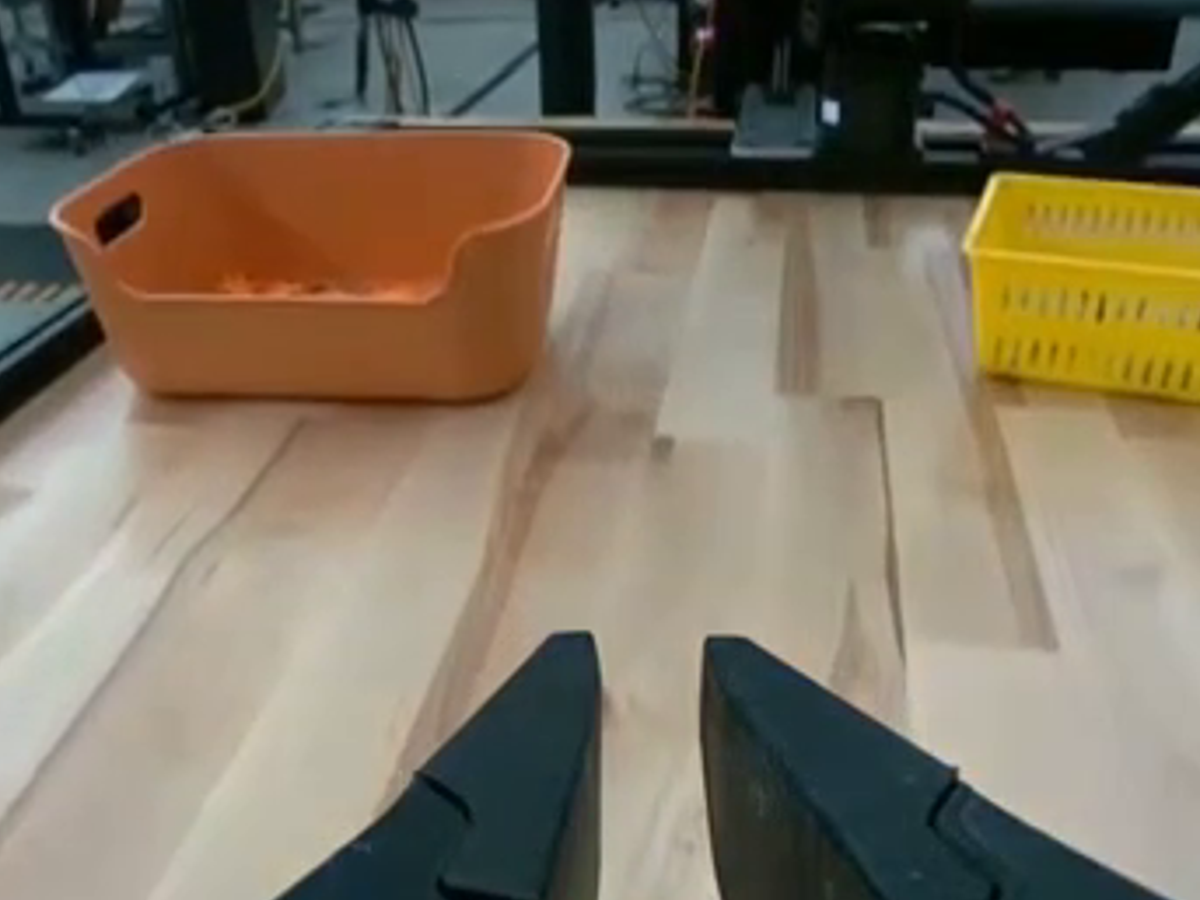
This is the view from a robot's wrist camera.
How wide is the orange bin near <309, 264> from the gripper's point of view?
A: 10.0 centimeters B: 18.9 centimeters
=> B
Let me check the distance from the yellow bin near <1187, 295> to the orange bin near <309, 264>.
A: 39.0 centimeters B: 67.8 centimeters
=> A
